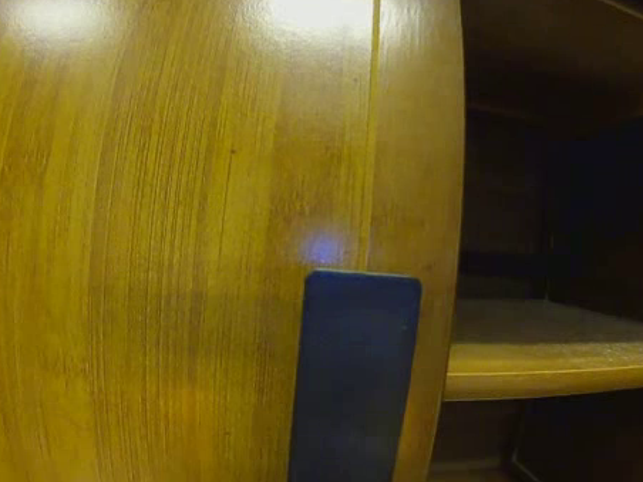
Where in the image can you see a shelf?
(591, 353)

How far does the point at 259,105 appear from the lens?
0.452ft

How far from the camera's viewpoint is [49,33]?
13.1cm

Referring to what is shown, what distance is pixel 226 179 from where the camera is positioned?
137 mm

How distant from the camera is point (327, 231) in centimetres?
13.9

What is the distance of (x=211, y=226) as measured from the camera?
0.137 meters

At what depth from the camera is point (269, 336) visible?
138mm

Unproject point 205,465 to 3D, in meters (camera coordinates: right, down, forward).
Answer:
(-0.041, 0.089, 0.137)

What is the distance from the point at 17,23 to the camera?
12.9cm

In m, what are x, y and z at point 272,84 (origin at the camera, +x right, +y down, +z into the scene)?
(-0.016, -0.057, 0.138)

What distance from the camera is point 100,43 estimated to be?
133 mm

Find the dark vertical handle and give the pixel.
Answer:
(343,378)
